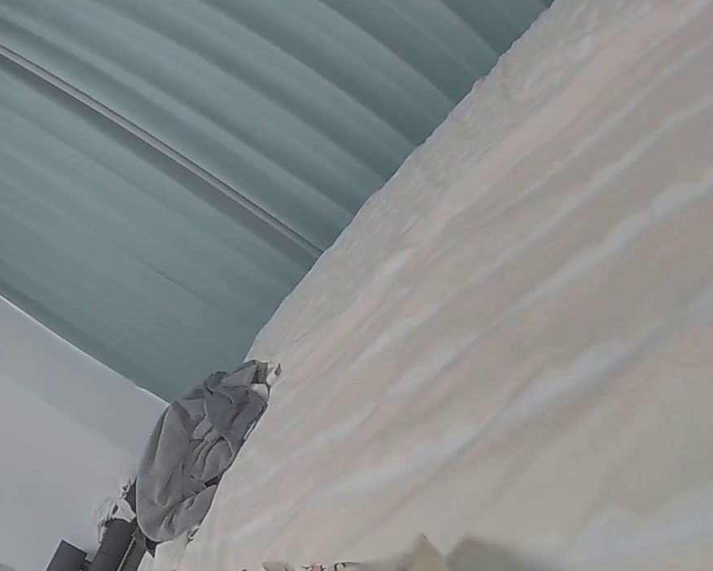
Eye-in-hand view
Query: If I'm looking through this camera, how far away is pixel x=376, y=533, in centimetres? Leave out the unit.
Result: 21.2
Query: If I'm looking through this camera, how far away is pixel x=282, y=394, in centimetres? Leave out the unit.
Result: 68.0
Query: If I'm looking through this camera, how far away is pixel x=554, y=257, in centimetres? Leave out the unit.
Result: 25.1
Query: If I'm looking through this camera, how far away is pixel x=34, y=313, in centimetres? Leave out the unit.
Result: 234.5
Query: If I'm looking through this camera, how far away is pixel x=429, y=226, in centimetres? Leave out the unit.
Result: 51.6
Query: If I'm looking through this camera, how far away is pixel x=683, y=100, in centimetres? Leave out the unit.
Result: 23.0
